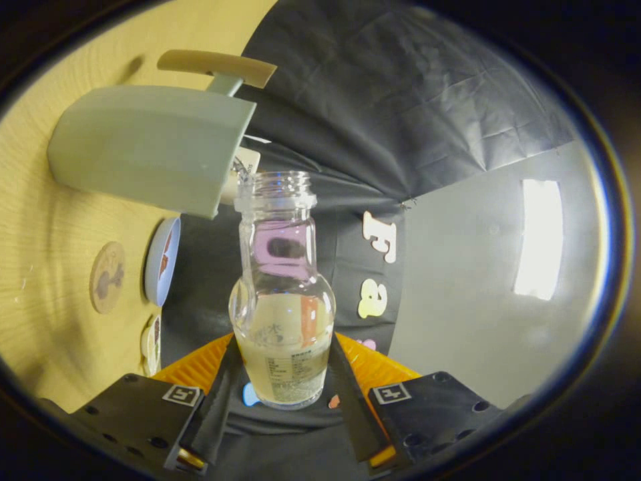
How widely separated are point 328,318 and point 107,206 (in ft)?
0.813

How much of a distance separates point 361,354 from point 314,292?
0.053 meters

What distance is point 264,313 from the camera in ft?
0.315

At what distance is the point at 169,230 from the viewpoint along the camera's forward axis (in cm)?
33.5

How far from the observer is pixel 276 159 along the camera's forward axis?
3.360ft

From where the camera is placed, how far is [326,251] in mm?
1096

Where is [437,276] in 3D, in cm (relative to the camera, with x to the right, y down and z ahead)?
(87.7, 29.4, 144.6)

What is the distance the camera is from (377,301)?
4.159 ft

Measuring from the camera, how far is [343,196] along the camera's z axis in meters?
1.249

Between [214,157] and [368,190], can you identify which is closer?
[214,157]

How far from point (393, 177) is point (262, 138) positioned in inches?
31.12

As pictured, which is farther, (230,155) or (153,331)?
(153,331)

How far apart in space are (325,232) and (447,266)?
1.004 meters

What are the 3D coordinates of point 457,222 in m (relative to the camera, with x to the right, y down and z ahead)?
(1.074, -0.172, 1.462)

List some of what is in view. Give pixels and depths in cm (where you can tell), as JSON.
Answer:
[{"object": "clear glass juice bottle", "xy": [282, 294]}, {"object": "pale green cup", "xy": [150, 144], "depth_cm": 6.6}, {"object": "tan handle", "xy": [217, 65]}, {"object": "wooden desk", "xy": [31, 220]}, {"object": "blue-rimmed plate", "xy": [163, 260]}, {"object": "round coaster", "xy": [107, 277], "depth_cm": 14.8}]

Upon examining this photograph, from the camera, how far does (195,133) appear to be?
0.072m

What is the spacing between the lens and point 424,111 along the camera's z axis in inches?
29.09

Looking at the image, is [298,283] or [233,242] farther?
[233,242]
